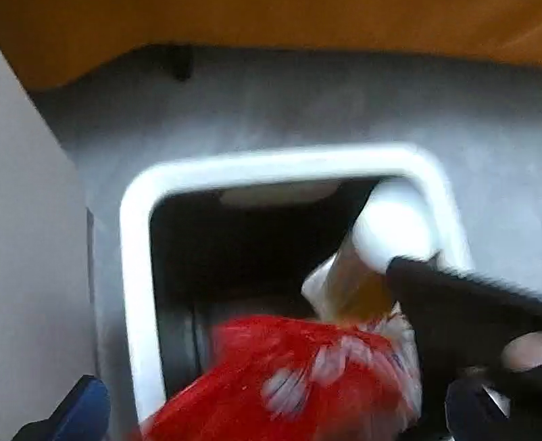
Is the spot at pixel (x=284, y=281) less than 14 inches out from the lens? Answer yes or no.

No.

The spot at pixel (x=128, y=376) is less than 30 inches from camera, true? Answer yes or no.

Yes.

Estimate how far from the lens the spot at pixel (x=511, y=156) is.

Approx. 25.7 inches.

